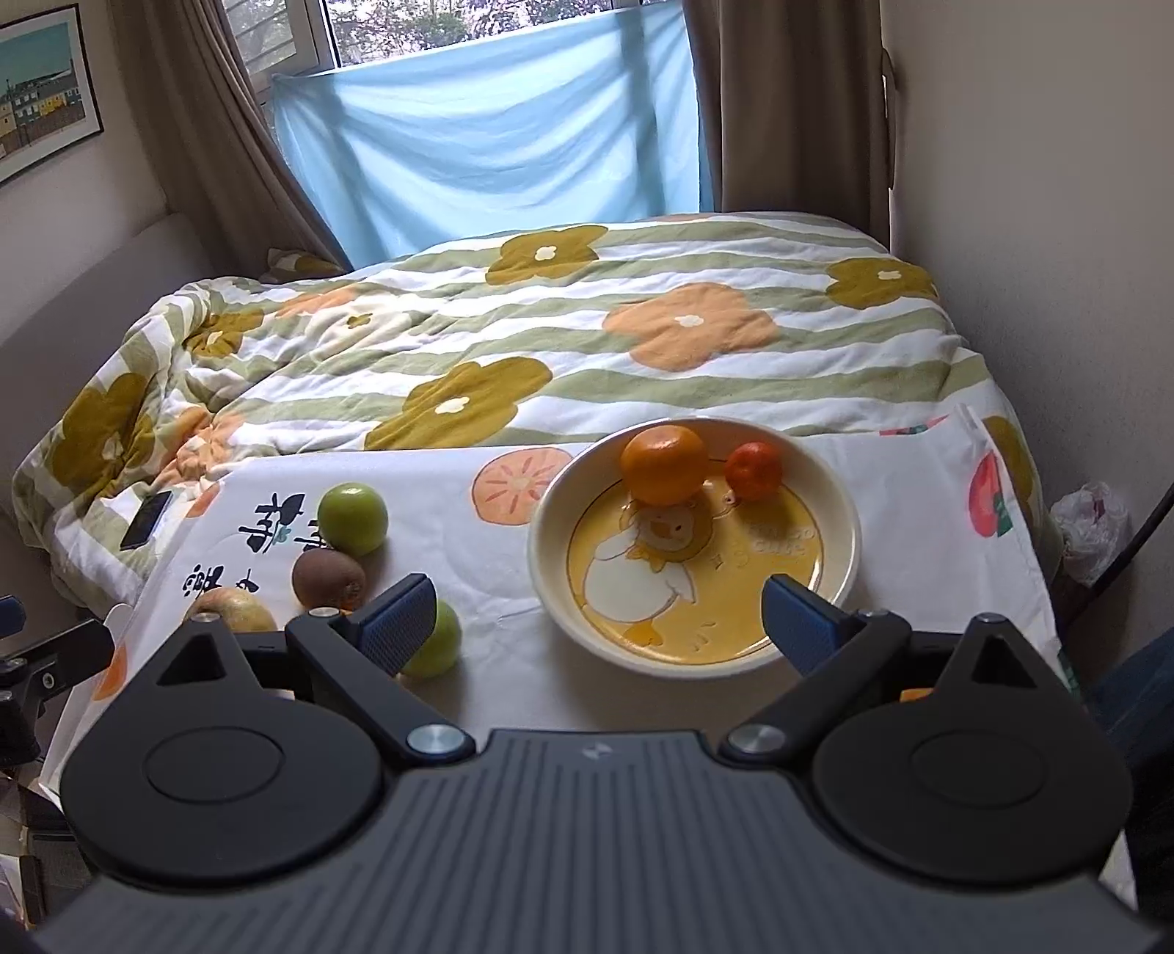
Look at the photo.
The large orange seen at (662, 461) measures 5.8 centimetres across.
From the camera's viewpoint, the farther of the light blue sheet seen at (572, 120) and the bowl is the light blue sheet.
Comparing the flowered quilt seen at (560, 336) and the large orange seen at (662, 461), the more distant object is the flowered quilt.
